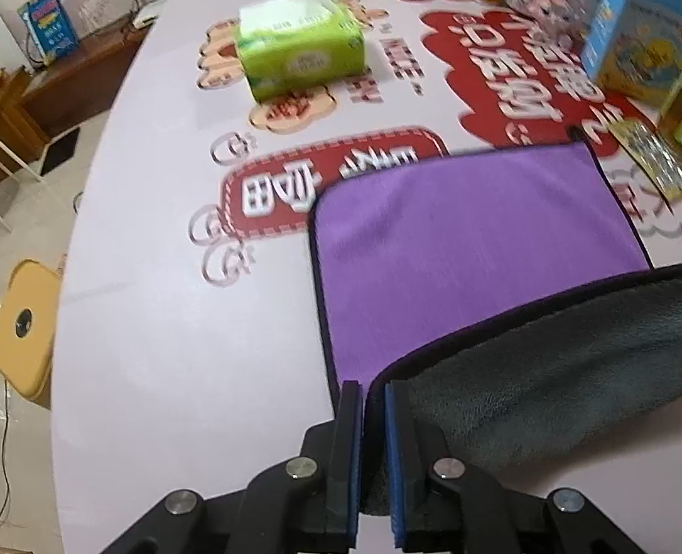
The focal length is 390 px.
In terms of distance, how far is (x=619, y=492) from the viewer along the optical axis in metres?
0.197

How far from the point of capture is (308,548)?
2.48 inches

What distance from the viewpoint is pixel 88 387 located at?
28.1cm

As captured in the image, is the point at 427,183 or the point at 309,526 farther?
the point at 427,183

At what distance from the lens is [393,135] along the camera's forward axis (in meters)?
0.358

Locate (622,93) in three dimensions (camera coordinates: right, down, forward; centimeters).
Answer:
(36.8, -25.3, 37.1)

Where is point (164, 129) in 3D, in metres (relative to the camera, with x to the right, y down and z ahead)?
(-0.214, -0.179, 0.410)

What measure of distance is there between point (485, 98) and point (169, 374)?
41.3cm

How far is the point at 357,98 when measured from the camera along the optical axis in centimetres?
38.9

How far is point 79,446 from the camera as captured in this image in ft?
0.848

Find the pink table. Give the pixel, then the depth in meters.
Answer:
[167, 348], 0.289 meters

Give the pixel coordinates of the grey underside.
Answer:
[588,367]

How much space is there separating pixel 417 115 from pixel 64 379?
433 mm

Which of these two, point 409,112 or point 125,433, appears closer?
point 125,433

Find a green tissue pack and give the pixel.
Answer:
(299, 49)

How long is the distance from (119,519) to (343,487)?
0.936ft

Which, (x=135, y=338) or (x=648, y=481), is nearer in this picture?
(x=648, y=481)

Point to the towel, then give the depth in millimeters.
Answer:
(469,241), 293 millimeters

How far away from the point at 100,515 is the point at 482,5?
0.805 meters

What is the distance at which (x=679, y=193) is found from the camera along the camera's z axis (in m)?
0.296

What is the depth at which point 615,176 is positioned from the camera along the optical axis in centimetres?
31.6
